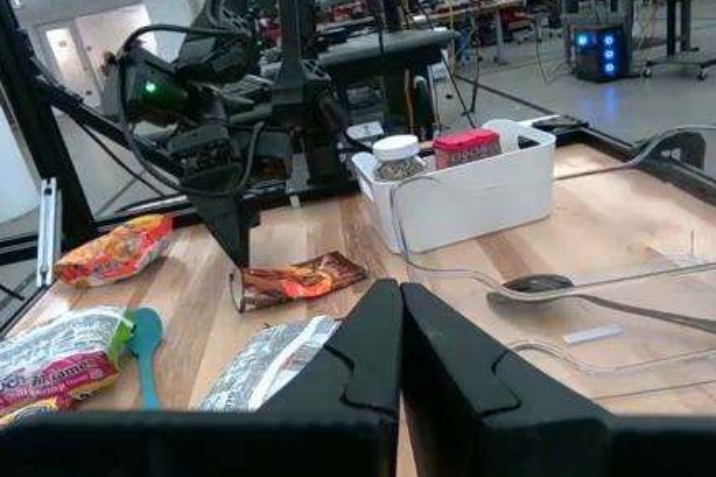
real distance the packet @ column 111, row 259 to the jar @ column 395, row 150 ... 0.352 meters.
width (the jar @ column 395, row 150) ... 0.042 meters.
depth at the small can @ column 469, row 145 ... 0.582 meters.
